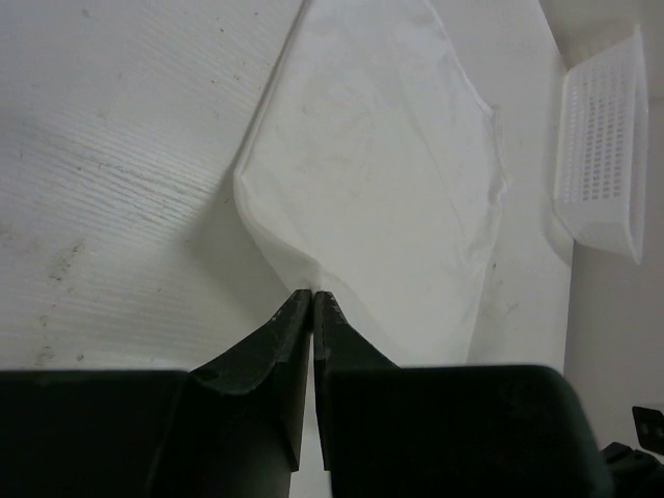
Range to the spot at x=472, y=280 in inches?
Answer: 17.4 in or so.
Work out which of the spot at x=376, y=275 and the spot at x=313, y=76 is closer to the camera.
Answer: That would be the spot at x=313, y=76.
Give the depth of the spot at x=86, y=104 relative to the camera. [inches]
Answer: Estimated at 6.6 in.
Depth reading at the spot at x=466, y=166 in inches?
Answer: The camera is 16.8 in from the spot at x=466, y=166.
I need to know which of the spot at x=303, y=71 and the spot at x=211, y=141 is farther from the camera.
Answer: Farther: the spot at x=303, y=71
